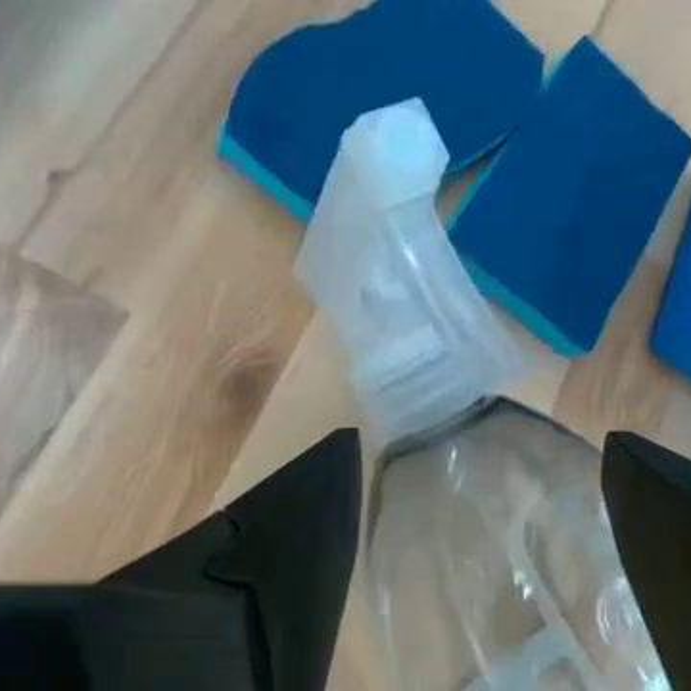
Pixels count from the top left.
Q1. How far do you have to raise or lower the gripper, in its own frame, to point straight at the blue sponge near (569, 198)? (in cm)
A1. 3.1 cm up

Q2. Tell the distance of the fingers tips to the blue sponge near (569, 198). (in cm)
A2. 13.9 cm

